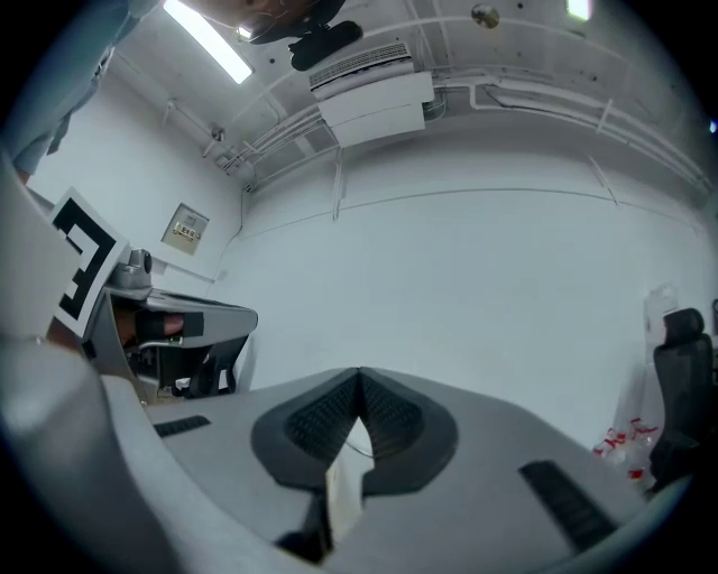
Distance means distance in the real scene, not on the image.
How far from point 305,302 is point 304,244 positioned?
0.512 meters

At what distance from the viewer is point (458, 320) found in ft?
2.581

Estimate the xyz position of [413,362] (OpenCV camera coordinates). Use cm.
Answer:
(27.5, 40.3, 80.9)

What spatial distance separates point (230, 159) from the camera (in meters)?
1.577

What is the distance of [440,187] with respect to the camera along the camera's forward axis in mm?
1055

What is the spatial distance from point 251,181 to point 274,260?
1606mm

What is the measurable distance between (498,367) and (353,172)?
190.4 cm

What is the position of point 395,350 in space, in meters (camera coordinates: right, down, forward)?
(0.188, 0.352, 0.864)

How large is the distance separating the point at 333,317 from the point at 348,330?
0.435 feet

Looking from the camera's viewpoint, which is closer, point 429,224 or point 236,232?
point 429,224

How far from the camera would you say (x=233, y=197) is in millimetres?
1922

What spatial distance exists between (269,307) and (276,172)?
6.386ft

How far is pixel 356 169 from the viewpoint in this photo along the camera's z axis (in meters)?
1.504

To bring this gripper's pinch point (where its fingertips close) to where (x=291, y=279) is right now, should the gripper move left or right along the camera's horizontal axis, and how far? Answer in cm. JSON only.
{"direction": "left", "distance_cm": 55.6}

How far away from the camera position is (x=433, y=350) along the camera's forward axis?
790 mm

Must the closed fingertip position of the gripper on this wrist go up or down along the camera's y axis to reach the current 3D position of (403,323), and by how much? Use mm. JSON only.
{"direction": "down", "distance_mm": 157}

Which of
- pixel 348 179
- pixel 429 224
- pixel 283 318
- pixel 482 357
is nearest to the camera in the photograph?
pixel 482 357

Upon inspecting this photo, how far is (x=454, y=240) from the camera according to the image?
91.2cm

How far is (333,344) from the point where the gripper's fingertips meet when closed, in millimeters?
972

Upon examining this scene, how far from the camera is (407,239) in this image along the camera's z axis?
3.393ft

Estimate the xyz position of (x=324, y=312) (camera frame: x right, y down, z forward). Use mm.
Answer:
(-237, 182, 1106)

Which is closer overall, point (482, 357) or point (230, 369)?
point (482, 357)

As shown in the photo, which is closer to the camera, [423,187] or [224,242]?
[423,187]

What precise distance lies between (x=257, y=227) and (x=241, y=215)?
581mm

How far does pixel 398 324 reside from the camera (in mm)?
900

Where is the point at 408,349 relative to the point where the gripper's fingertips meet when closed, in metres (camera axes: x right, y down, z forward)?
(0.263, 0.286, 0.733)

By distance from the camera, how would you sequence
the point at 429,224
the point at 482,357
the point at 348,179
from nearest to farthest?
the point at 482,357, the point at 429,224, the point at 348,179
